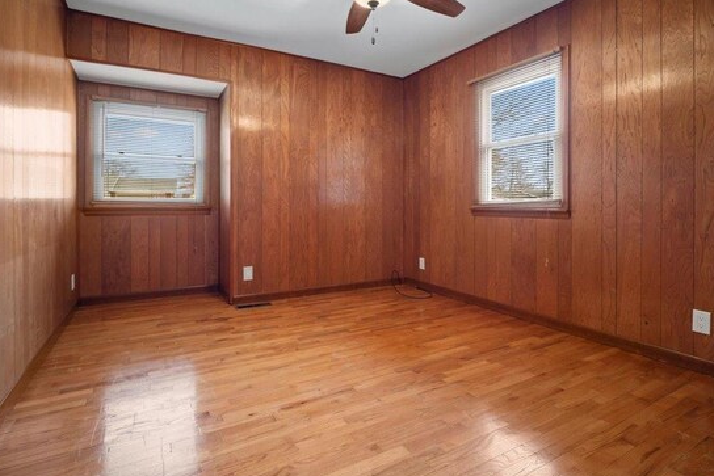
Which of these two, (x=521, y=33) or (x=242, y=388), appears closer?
(x=242, y=388)

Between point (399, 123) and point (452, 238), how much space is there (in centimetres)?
156

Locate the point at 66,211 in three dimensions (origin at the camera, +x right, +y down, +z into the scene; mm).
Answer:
(-2315, -214, 2971)

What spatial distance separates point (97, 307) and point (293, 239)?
6.16ft

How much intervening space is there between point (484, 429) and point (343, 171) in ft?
9.94

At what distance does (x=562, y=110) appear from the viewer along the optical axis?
2.73 meters

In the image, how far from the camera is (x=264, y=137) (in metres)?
3.64

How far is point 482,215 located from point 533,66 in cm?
131

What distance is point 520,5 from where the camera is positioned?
2.71 meters

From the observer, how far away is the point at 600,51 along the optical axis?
8.08 ft

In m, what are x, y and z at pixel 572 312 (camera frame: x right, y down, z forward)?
(1.59, 0.55, 2.71)

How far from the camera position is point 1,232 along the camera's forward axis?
5.45ft

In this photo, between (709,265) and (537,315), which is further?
(537,315)

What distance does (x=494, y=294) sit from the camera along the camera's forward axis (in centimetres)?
333

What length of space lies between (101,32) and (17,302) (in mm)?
2297

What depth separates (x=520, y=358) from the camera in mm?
2280

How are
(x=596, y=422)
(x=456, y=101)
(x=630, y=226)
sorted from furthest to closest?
(x=456, y=101) → (x=630, y=226) → (x=596, y=422)

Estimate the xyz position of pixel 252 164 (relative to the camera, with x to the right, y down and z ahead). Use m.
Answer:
(-1.02, -0.72, 3.60)

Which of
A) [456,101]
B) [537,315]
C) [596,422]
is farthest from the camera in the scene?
[456,101]

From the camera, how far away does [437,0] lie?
2.18 meters

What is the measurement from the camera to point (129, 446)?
146 centimetres

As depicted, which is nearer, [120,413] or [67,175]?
[120,413]

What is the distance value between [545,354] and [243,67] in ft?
11.4
